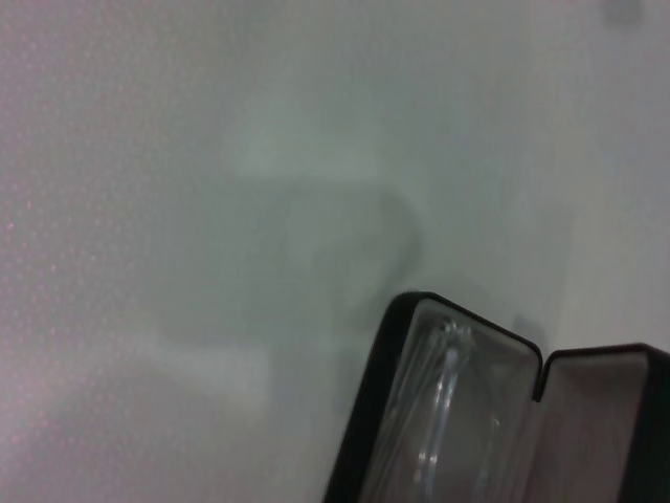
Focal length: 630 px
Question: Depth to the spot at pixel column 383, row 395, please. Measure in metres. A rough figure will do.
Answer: 0.20 m

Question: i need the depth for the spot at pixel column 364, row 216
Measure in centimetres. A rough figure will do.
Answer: 21 cm

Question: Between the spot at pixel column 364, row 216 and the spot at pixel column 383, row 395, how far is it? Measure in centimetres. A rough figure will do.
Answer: 6 cm

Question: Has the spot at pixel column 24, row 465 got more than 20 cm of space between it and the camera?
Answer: no

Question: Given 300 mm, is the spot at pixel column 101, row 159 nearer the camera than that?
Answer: yes

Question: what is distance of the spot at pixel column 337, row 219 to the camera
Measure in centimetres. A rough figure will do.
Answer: 20 cm

